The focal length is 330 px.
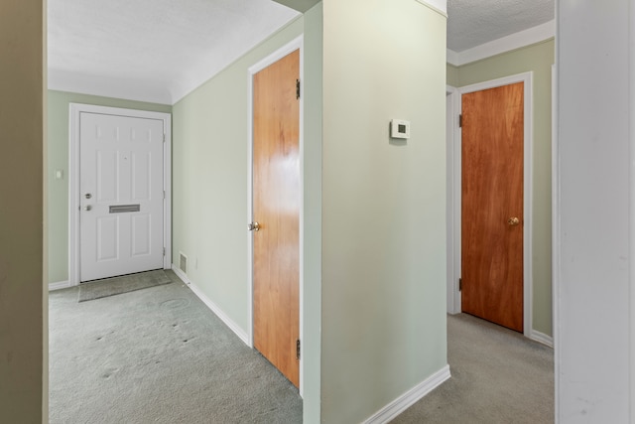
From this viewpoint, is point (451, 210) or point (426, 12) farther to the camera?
point (451, 210)

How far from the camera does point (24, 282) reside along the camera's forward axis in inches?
31.6

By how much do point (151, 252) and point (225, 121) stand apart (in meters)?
2.32

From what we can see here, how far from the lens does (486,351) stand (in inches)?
94.6

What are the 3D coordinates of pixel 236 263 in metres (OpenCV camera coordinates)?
(-0.64, 0.41, 2.64)

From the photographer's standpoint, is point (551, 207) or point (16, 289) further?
point (551, 207)

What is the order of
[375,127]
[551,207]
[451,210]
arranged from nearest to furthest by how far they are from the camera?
[375,127]
[551,207]
[451,210]

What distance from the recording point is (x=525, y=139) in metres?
2.56

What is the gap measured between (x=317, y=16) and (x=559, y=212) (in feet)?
4.19

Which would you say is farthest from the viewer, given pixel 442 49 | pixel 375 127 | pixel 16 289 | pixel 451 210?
pixel 451 210

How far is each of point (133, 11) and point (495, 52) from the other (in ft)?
8.87

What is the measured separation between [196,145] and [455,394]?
3.06 m

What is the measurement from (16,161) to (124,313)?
2.64m

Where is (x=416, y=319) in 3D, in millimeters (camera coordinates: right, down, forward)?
(555, 603, 1876)

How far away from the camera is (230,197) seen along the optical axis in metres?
2.69

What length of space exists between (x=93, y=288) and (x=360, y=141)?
3546 millimetres

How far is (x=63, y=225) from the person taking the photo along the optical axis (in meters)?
3.66

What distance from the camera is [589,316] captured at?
47cm

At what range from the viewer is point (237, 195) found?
2.57m

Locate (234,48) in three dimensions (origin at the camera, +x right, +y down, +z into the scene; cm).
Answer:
(-64, -125, 256)

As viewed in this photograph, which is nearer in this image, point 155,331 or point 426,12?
point 426,12

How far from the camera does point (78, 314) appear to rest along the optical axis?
297 centimetres

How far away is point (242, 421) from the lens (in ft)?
5.57
